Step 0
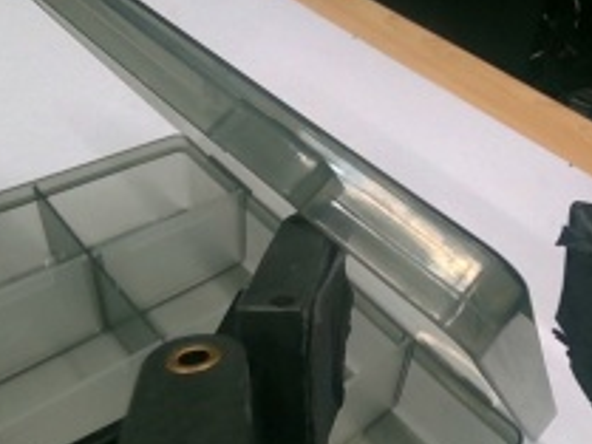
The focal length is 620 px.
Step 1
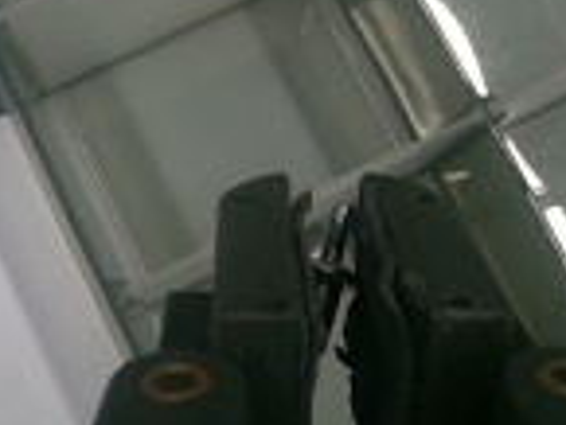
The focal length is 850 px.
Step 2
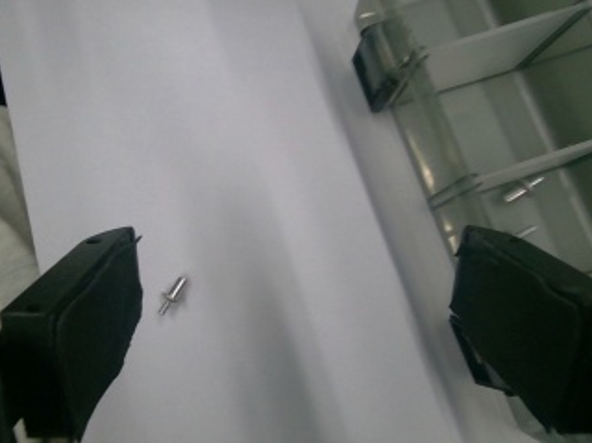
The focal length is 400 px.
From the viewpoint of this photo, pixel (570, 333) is 0.065 meters away.
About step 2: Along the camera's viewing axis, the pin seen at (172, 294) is 0.161 meters out.
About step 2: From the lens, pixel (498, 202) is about 0.181 meters away.
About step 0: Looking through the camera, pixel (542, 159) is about 0.366 meters away.
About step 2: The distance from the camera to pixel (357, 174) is 0.180 meters.
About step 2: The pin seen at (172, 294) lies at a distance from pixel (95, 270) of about 0.092 meters.
